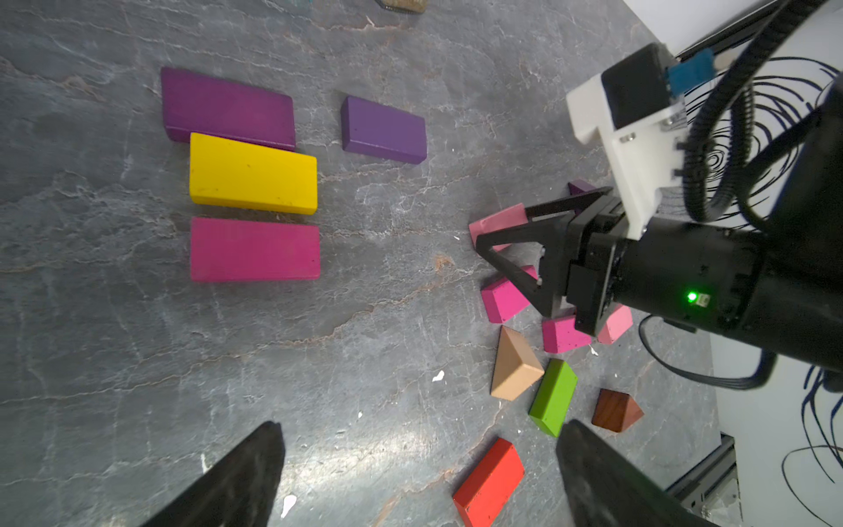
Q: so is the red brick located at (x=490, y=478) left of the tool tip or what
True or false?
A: False.
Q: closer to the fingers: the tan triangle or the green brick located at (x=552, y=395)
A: The tan triangle.
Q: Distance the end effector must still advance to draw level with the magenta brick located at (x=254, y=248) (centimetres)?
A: 8.0cm.
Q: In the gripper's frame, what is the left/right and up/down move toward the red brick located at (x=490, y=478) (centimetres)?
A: 5.5cm to the right, 14.7cm down.
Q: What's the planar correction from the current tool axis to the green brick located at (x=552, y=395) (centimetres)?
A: 12.4cm to the right, 13.4cm down.
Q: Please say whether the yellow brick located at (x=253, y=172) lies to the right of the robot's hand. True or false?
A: False.
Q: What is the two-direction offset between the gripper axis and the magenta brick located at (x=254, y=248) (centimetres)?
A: 8.6cm to the left, 2.6cm up.
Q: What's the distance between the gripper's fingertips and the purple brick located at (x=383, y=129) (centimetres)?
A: 17.6cm.
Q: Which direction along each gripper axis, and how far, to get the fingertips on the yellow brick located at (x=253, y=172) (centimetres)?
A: 8.8cm to the left, 5.9cm up, 9.9cm forward.
